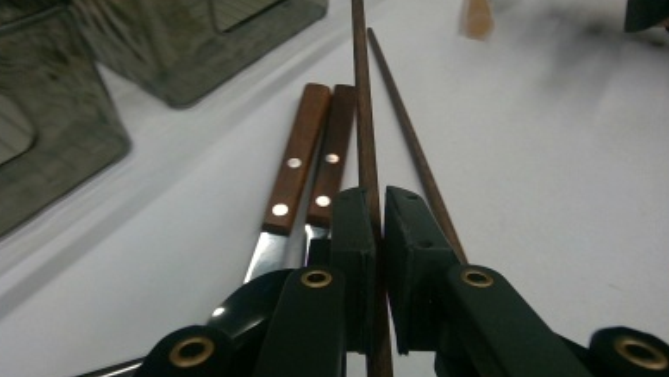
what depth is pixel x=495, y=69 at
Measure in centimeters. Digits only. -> 27.1
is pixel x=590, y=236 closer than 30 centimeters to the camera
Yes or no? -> Yes
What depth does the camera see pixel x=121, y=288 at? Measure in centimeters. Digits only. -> 15.2
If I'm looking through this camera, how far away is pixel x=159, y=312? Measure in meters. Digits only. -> 0.148
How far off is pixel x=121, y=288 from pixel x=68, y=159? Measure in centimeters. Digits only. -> 6.3
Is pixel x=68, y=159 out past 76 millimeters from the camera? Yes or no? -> Yes
